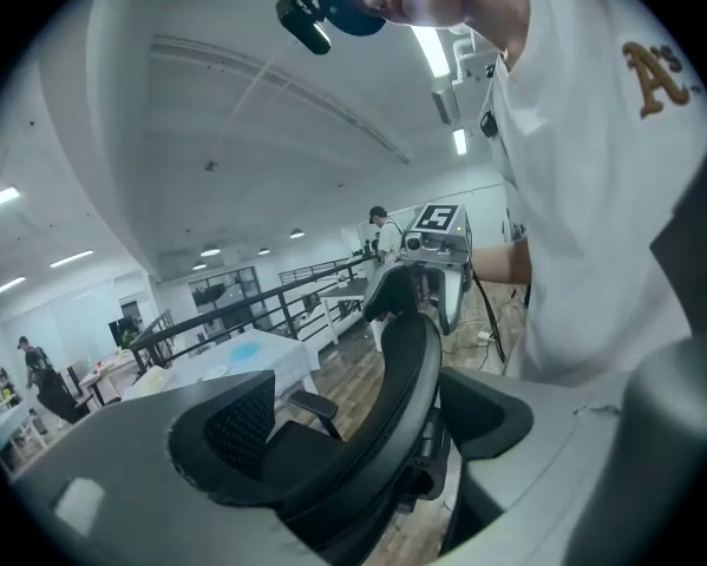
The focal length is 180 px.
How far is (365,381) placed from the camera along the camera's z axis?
158.5 centimetres

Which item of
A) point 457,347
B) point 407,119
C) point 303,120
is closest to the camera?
point 457,347

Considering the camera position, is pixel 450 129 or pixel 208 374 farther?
pixel 450 129

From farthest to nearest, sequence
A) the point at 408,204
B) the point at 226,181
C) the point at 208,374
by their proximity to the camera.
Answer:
1. the point at 408,204
2. the point at 226,181
3. the point at 208,374

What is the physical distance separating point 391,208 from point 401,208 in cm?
35.4

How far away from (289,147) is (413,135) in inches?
105.49

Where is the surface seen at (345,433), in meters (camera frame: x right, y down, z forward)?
(-0.061, 1.081, 1.065)

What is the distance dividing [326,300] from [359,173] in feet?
14.797

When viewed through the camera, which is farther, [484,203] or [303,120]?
[484,203]

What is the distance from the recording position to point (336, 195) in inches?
235.57

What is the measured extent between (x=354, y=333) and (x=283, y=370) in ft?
5.935

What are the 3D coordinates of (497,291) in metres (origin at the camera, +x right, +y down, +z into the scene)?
(2.467, 0.163, 2.575)

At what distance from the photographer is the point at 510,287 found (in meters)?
2.557

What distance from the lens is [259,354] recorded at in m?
0.992

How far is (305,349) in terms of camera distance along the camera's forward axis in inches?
41.13

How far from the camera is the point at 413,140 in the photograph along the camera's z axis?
11.155ft

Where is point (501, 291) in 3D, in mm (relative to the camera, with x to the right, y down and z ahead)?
(2507, 162, 2529)

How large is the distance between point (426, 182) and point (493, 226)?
2.224 metres

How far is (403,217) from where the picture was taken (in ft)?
17.253

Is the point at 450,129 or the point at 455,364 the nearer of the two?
the point at 455,364

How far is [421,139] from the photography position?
3.372 meters

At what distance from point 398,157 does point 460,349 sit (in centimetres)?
460.7

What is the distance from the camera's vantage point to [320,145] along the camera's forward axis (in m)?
3.100
